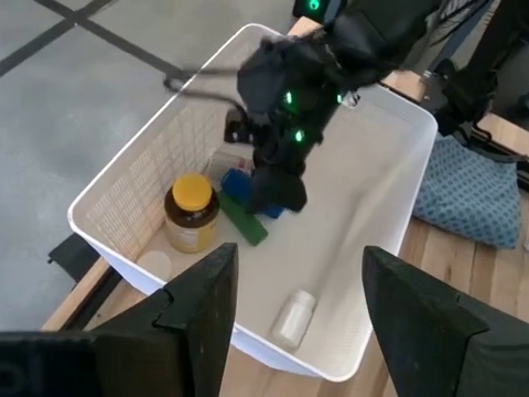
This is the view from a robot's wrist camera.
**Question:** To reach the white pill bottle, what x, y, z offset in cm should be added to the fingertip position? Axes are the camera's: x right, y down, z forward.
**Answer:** 1.9, 14.0, 39.1

